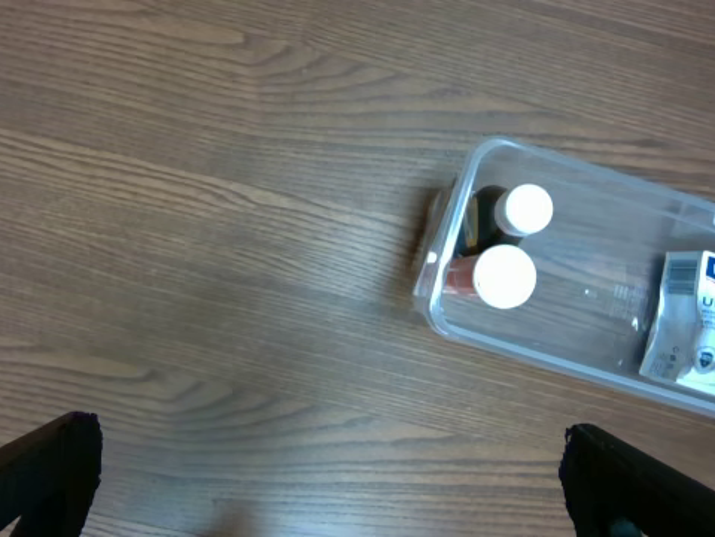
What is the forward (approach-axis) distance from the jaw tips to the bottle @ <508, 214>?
203 millimetres
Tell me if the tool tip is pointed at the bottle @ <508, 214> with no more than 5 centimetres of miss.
No
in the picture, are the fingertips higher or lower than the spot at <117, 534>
Higher
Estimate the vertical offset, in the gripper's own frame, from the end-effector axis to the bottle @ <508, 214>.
25 millimetres down
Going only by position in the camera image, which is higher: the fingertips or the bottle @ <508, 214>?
The bottle @ <508, 214>
